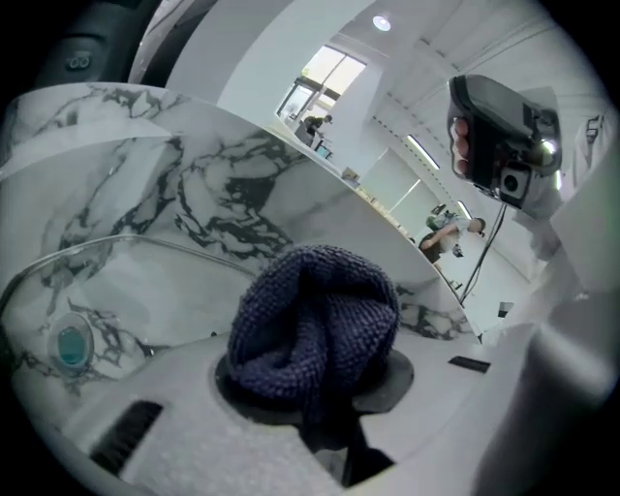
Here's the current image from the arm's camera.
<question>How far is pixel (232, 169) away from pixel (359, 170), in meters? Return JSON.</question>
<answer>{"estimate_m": 4.67}</answer>
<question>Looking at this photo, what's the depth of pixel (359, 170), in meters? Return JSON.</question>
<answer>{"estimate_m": 3.93}</answer>
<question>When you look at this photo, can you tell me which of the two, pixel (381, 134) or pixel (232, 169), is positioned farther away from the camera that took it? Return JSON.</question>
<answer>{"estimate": "pixel (381, 134)"}</answer>
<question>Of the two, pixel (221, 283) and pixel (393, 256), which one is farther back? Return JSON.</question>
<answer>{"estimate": "pixel (221, 283)"}</answer>
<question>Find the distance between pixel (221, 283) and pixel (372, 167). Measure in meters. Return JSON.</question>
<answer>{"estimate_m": 4.63}</answer>
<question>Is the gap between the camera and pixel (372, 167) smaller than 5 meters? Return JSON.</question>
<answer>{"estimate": true}</answer>
